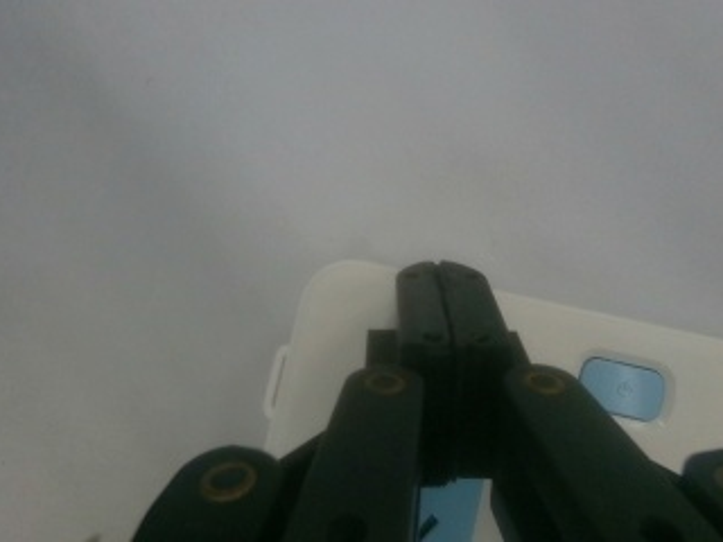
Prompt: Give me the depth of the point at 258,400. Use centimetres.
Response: About 14.4 centimeters from the camera.

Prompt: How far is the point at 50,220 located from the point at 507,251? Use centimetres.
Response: About 14.0 centimeters.

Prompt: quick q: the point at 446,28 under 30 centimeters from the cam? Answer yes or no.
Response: Yes

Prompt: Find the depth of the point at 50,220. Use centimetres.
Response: 15.8 centimeters.

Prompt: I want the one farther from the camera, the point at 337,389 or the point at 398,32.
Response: The point at 398,32 is farther.

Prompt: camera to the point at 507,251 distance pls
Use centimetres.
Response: The depth is 13.9 centimeters.

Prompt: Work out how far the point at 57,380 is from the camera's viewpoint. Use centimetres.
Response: About 15.2 centimeters.

